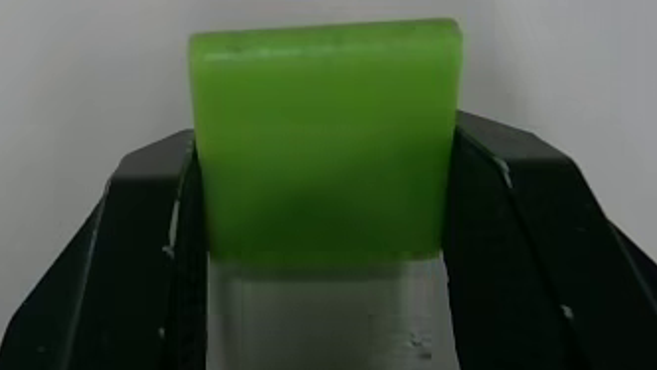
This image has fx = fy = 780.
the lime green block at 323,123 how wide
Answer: About 2.8 cm.
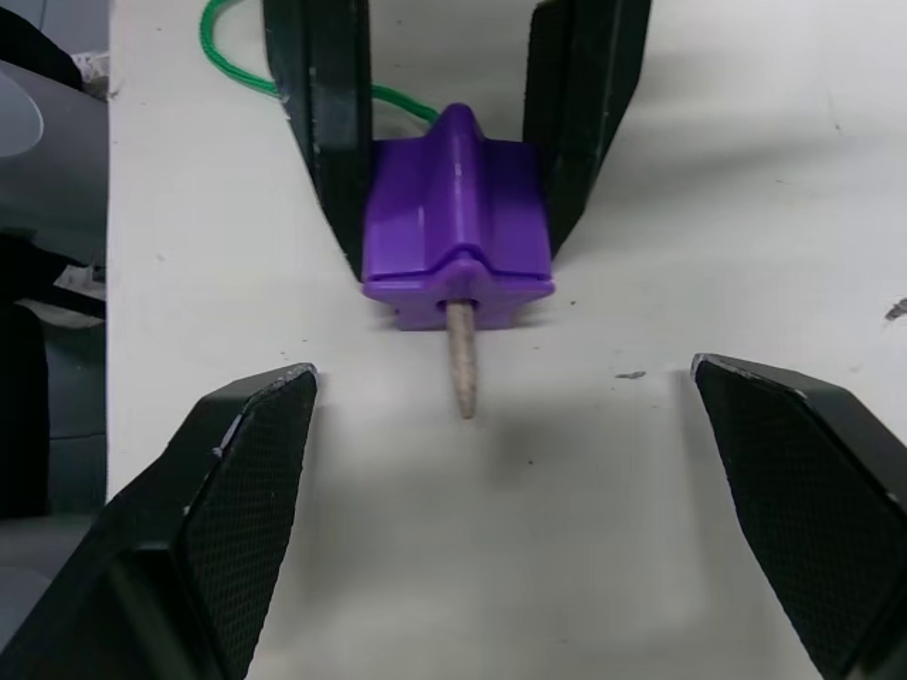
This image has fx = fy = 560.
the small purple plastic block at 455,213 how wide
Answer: About 3.1 cm.
